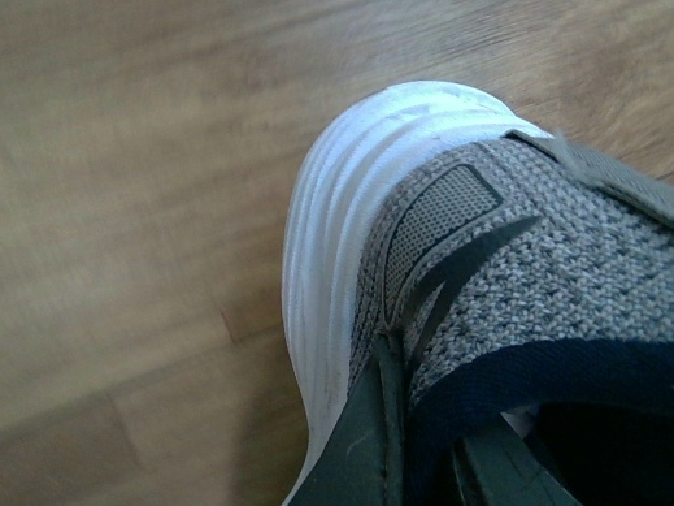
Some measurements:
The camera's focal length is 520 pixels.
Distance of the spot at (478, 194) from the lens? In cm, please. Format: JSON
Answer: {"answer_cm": 8.7}
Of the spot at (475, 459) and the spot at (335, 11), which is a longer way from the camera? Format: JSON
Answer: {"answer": "spot at (335, 11)"}
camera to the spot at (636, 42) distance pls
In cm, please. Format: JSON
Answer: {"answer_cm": 26.0}
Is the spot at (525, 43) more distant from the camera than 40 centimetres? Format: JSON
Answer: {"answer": false}
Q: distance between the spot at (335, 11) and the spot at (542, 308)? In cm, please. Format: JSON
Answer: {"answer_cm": 21.3}
